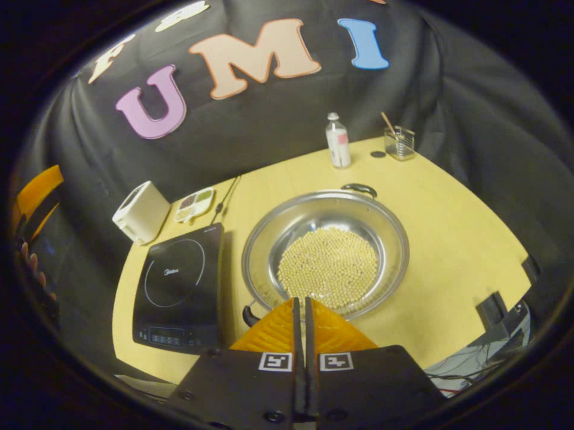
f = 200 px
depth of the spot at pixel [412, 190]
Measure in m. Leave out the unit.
0.416
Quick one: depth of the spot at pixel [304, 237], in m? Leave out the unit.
0.407
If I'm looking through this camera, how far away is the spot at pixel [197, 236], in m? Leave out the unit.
0.435
